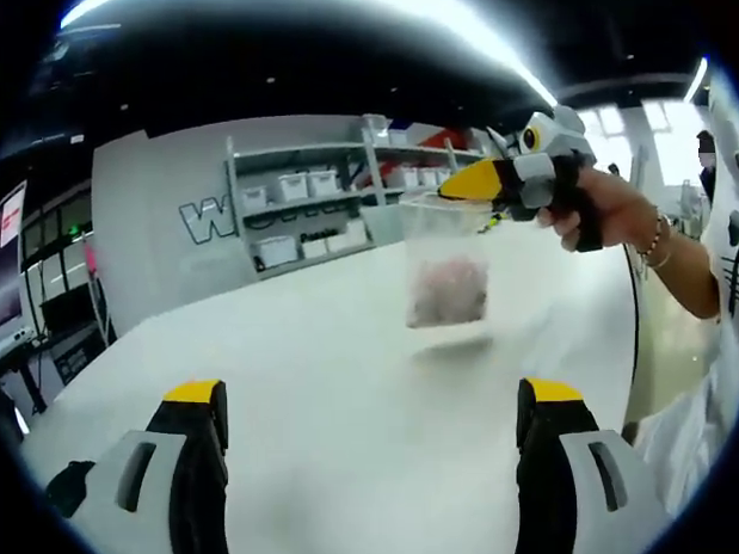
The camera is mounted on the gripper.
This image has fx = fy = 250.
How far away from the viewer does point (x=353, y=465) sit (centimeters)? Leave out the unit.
11.5
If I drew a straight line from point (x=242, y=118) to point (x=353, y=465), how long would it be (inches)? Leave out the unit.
151.4
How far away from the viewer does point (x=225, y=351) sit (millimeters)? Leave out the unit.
328
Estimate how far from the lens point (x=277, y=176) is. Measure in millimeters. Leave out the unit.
2913
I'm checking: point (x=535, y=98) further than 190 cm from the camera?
yep
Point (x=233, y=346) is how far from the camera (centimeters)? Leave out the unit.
34.3
